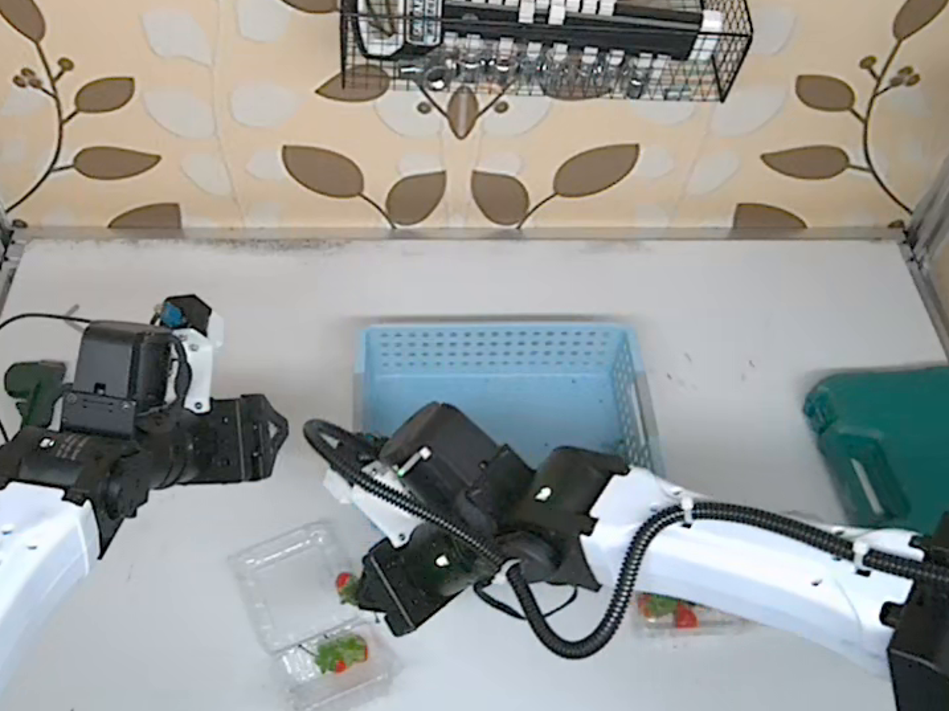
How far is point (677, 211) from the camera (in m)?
1.247
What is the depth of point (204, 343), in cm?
76.9
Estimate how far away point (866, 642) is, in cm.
47.7
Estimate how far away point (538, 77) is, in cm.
91.2
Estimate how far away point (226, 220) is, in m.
1.264
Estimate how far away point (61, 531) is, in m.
0.545
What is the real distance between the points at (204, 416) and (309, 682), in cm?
29.0
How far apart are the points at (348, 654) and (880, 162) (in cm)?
86.7
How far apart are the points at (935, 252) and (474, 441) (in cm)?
89.9
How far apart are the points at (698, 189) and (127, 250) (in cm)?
72.2
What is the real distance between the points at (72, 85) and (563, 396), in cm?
65.8
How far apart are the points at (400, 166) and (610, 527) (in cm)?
71.2
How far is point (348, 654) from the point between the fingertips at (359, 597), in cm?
8.7
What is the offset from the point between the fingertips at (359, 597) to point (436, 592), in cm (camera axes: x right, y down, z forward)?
6.1, -2.9, -9.2
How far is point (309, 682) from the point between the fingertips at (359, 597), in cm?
12.1
